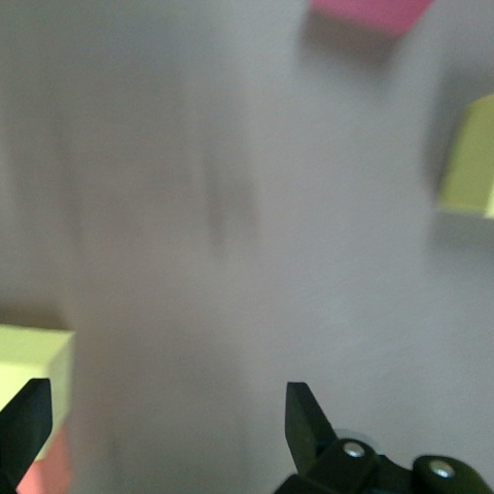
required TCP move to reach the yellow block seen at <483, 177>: 6 in to the right / 4 in up / 2 in forward.
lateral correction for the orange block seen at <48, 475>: Left.
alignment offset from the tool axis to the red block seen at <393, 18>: 5 in to the right / 7 in up.
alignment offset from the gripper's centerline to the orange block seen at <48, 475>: 3 in to the left / 4 in down.
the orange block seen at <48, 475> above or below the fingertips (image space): Below.
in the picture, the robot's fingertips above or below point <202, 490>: Above.
